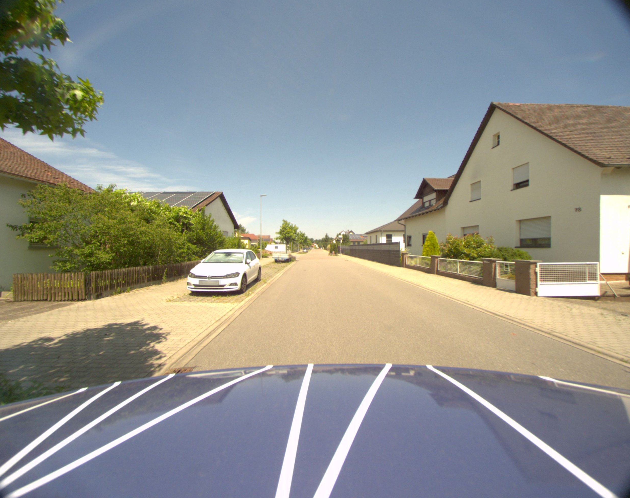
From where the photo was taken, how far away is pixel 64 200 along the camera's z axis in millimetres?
6808

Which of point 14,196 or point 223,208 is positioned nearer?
point 14,196

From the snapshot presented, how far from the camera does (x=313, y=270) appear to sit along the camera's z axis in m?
14.7

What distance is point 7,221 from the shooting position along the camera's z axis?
667cm

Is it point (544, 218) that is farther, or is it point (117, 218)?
point (544, 218)

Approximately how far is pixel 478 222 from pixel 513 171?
3.15 m

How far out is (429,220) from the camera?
1934 centimetres

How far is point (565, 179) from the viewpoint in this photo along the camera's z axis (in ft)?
30.8

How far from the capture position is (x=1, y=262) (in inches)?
257

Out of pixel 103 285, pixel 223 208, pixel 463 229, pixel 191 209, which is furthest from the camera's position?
pixel 223 208

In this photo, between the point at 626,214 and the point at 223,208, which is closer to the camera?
the point at 626,214

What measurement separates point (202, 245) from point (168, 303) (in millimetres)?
8759

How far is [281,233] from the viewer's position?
26.2m

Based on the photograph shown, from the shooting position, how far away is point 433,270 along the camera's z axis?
12405 mm

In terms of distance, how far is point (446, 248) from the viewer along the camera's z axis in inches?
465

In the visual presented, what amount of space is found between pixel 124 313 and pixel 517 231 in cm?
1605

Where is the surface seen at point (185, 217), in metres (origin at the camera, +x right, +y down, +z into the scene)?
(-8.16, -1.94, 14.36)

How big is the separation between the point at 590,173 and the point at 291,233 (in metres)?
21.3

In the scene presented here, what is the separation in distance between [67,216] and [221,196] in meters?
15.8

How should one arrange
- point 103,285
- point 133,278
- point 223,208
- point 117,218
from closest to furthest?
point 103,285 → point 117,218 → point 133,278 → point 223,208

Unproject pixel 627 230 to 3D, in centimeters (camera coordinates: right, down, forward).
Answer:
(1111, -64, 843)

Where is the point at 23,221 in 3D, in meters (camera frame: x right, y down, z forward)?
(-7.90, -0.74, 6.12)

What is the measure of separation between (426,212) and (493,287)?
42.1ft
